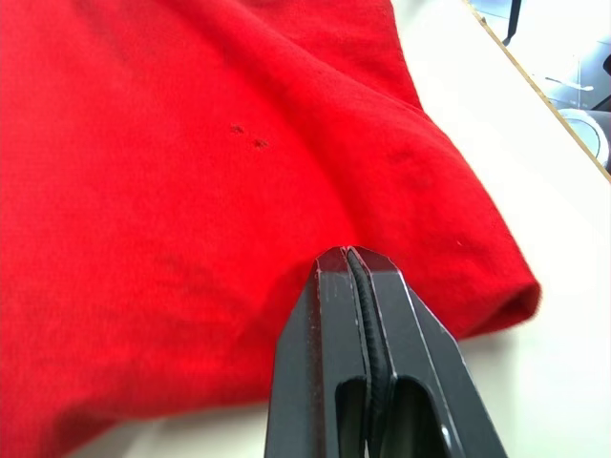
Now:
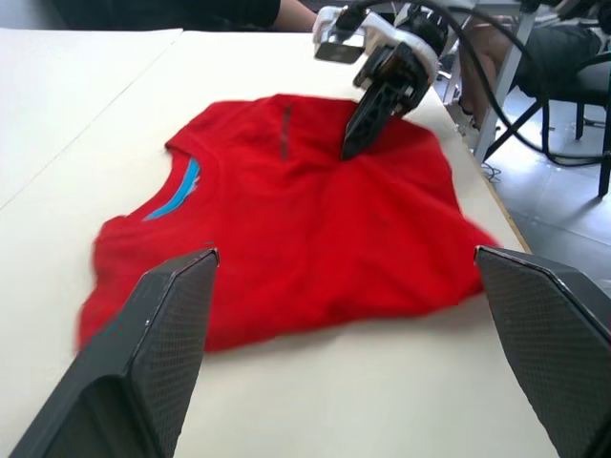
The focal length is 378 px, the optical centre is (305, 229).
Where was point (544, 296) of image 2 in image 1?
on the gripper
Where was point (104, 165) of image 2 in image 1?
out of view
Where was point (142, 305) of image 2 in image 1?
on the gripper
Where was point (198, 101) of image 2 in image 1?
out of view
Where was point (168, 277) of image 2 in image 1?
on the gripper
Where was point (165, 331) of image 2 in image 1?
on the gripper
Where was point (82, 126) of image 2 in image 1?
out of view
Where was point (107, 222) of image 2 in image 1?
out of view
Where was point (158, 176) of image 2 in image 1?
out of view
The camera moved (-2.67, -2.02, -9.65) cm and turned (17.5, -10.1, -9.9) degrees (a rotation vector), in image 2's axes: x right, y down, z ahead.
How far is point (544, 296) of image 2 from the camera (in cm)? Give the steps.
Same point in image 1: it moves with the camera, so can't triangulate
Depth by eye ≈ 7.3 cm
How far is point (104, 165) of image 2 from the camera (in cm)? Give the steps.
Same point in image 1: out of view, so can't triangulate
Depth by eye ≈ 32.0 cm
